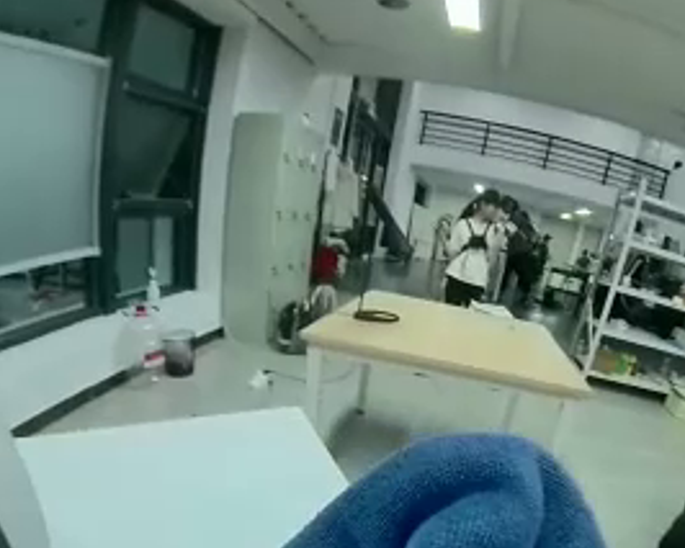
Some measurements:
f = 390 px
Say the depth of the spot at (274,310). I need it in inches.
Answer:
The depth is 130 in.
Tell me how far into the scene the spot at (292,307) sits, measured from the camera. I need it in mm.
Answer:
3108 mm from the camera.
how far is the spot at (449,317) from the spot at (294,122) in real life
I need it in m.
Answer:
approx 2.11 m
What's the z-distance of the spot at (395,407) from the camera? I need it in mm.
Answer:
Roughly 2335 mm.
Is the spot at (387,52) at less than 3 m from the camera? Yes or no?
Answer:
no
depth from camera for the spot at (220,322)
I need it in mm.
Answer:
Roughly 3342 mm.
